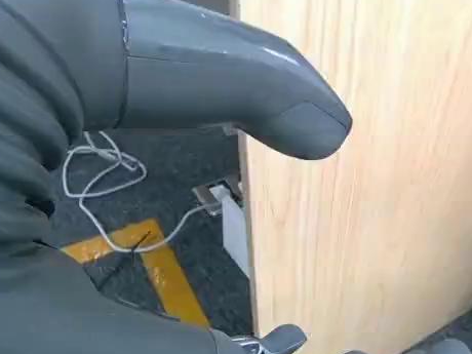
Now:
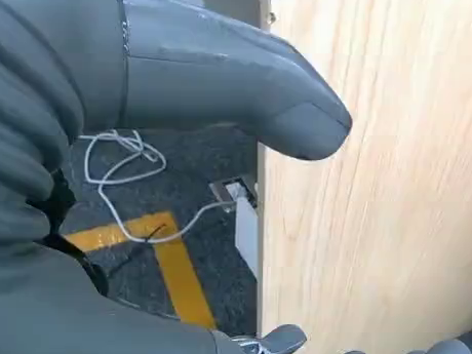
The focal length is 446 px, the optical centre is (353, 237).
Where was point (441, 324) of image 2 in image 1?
[439, 306]
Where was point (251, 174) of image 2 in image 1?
[235, 176]
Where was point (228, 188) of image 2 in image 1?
[212, 191]
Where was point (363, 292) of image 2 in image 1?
[358, 277]
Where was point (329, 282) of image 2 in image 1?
[323, 268]
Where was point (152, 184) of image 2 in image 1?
[134, 193]
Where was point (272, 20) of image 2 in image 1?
out of view
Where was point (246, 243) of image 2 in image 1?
[235, 244]
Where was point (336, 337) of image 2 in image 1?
[334, 325]
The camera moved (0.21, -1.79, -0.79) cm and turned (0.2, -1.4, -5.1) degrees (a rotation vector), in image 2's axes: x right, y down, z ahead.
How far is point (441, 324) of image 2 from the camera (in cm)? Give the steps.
Same point in image 1: (439, 306)
Lens distortion: small
Corrected for the turn = (439, 306) rotated by (-0.2, 1.4, 5.1) degrees = (444, 316)
Shift in y = 316 - 324 = -8 px, too small to triangulate
Depth ≈ 85.6 cm
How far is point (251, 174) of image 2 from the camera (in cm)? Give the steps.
Same point in image 1: (235, 176)
Lens distortion: small
Corrected for the turn = (235, 176) rotated by (-0.2, 1.4, 5.1) degrees = (252, 168)
Shift in y = 168 - 174 = -6 px, too small to triangulate
Depth ≈ 119.6 cm
